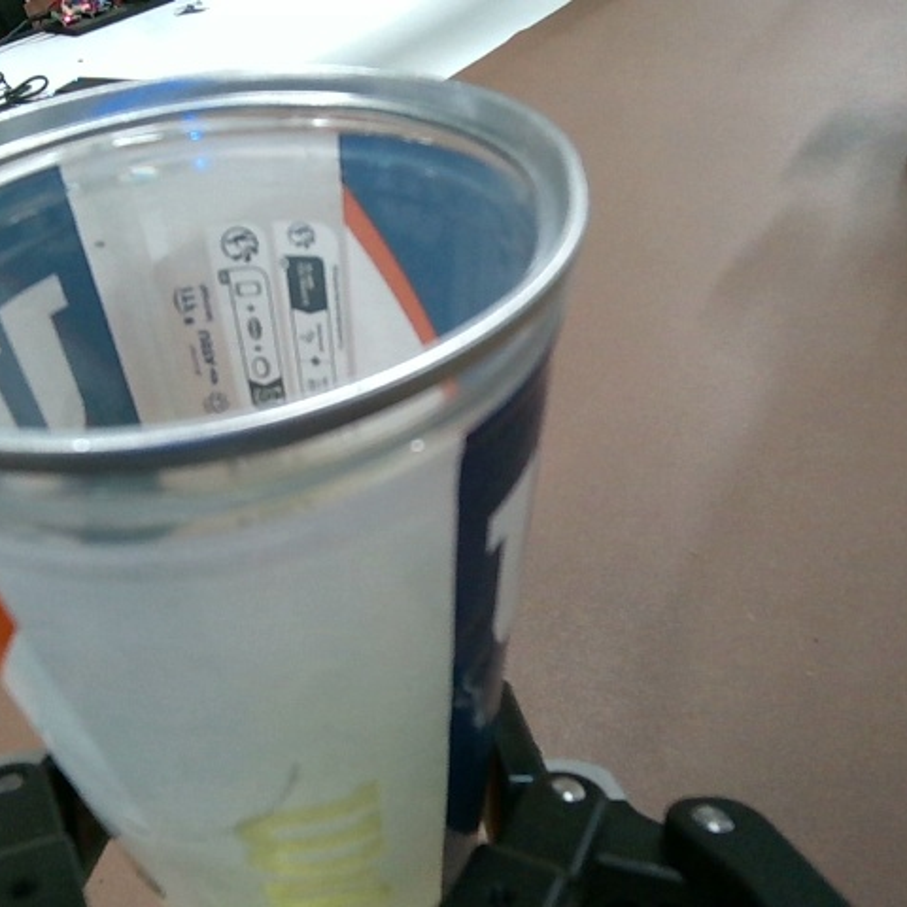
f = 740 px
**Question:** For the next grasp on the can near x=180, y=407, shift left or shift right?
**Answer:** Pretty sure it's left.

